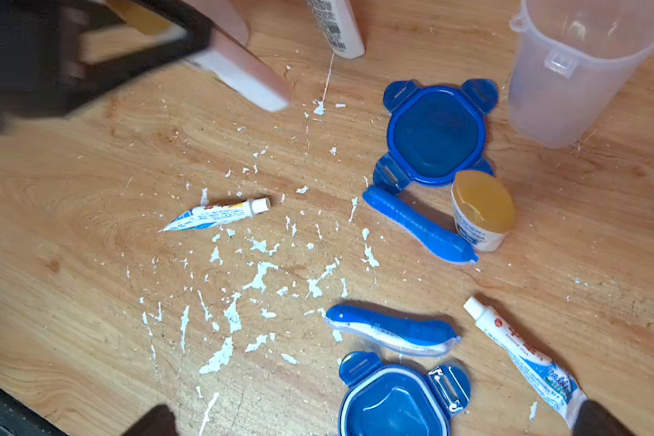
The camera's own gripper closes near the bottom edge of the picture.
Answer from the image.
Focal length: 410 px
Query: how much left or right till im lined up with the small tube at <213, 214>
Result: 0.152 metres left
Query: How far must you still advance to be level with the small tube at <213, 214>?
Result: Approximately 0.261 metres
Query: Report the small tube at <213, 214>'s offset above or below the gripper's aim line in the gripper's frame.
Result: 0.096 metres down
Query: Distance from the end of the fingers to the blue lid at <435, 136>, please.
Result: Approximately 0.287 metres
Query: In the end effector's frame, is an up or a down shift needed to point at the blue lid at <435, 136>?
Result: Down
